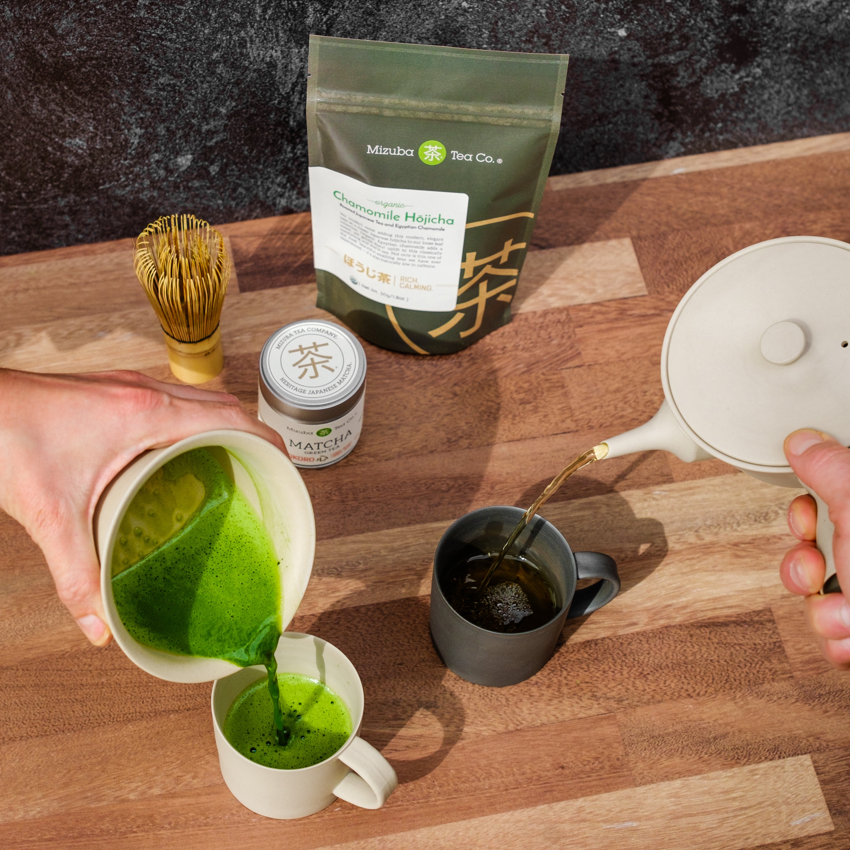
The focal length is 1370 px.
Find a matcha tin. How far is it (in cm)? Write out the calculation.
Location: (313, 390)
Opposite edges: (308, 320), (320, 465)
Span in the image = √((320 - 308)² + (465 - 320)²) = 145 px
True span ≈ 8.8 cm
Distance = focal length · true span / span in the image = 1370 · 8.8 / 145 = 83.1 cm
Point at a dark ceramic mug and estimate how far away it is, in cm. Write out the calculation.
Location: (521, 645)
Opposite edges: (444, 662), (567, 543)
Span in the image = √((567 - 444)² + (662 - 543)²) = 171 px
True span ≈ 9.8 cm
Distance = focal length · true span / span in the image = 1370 · 9.8 / 171 = 78.5 cm
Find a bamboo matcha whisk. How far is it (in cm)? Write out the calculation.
Location: (185, 292)
Opposite edges: (173, 215), (200, 382)
Span in the image = √((200 - 173)² + (382 - 215)²) = 169 px
True span ≈ 10.3 cm
Distance = focal length · true span / span in the image = 1370 · 10.3 / 169 = 83.5 cm
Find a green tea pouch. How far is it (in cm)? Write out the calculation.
Location: (427, 184)
Opposite edges: (406, 352), (442, 48)
Span in the image = √((442 - 406)² + (352 - 48)²) = 306 px
True span ≈ 18.5 cm
Distance = focal length · true span / span in the image = 1370 · 18.5 / 306 = 82.8 cm
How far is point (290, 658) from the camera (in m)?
0.775
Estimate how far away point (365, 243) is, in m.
0.863
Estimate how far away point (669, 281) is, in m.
0.970
